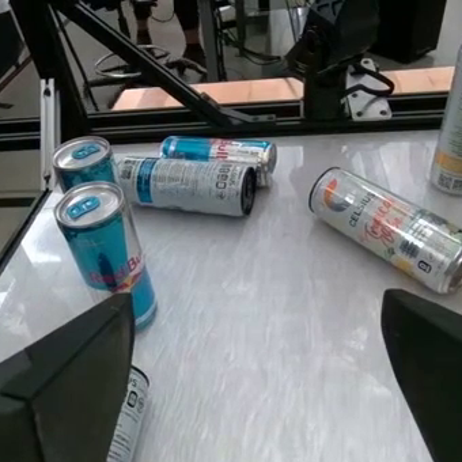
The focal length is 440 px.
Is the gripper to the left or right of the blue-and-silver canned beverage at x=91, y=211 in the image?
right

Centring the slim silver-and-blue canned beverage at x=83, y=155 horizontally in the frame: does it need to travel right or left?
right

